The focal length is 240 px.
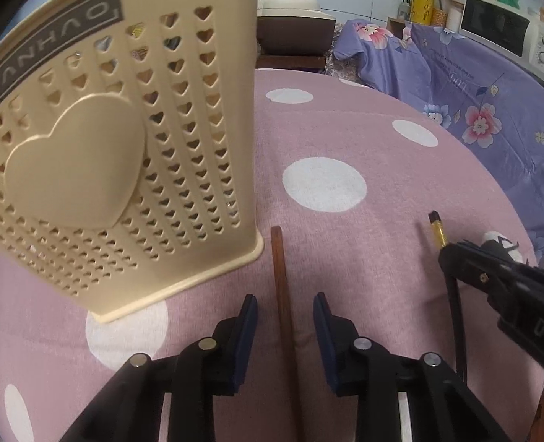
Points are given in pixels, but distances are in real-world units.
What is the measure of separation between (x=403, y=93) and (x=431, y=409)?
77.9cm

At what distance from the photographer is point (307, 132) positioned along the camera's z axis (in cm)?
24.1

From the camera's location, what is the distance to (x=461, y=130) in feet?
1.76

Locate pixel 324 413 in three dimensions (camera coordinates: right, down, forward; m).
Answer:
(0.025, 0.094, 0.084)

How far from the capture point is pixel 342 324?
0.09 metres

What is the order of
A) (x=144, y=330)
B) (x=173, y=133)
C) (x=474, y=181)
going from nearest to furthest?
(x=173, y=133) < (x=144, y=330) < (x=474, y=181)

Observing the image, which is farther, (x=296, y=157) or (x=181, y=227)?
(x=296, y=157)

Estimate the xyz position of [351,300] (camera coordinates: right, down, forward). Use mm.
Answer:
(46, 46, 125)

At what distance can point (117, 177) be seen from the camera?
0.06 m

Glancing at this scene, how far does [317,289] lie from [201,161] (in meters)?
0.09

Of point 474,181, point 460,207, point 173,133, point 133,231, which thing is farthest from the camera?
point 474,181

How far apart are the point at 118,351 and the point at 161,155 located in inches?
4.76

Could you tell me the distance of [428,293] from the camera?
123 millimetres

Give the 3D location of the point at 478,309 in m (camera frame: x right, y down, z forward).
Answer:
(0.149, 0.060, 0.110)

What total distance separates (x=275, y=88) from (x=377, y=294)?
336 mm

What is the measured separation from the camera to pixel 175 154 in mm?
71

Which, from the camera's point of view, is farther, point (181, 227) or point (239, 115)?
point (181, 227)

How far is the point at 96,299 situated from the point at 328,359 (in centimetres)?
12.5

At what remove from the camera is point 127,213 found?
0.253 ft

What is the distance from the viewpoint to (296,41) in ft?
1.61

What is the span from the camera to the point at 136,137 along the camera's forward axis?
5.8 cm

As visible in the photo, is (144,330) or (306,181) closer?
(144,330)

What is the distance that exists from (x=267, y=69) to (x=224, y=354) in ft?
1.66
